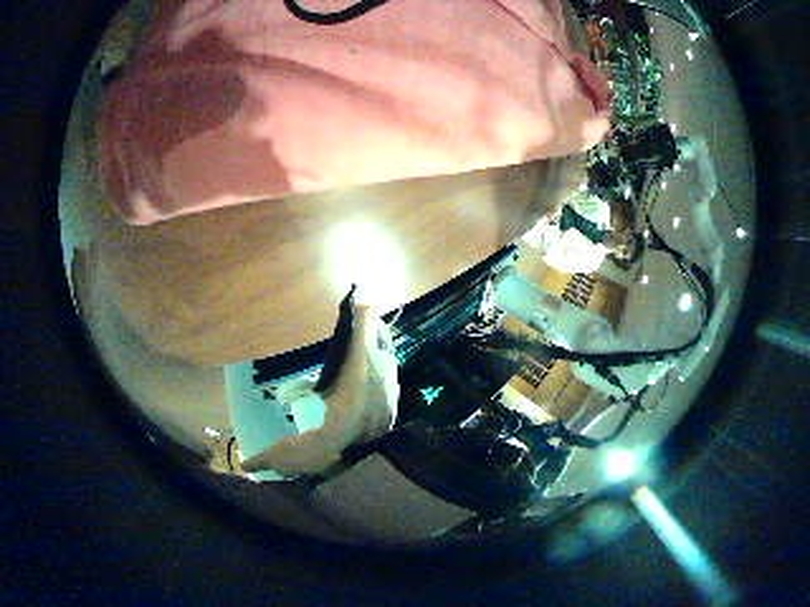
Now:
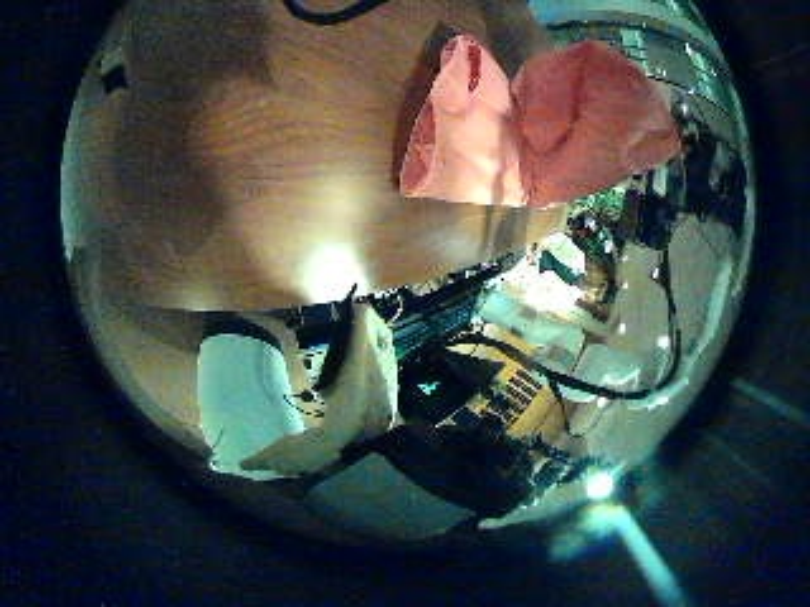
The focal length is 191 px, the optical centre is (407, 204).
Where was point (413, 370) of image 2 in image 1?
[416, 374]
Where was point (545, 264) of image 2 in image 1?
[567, 221]
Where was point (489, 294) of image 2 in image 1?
[502, 278]
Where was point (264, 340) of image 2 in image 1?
hidden
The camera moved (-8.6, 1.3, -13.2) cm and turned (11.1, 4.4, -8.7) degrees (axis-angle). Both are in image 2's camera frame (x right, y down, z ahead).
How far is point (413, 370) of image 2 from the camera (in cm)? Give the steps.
Match in image 1: (416, 374)
Lens distortion: too large to triangulate
Depth: about 39.0 cm
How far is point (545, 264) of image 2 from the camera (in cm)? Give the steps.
Match in image 1: (567, 221)
Lens distortion: too large to triangulate
Depth: about 108.4 cm
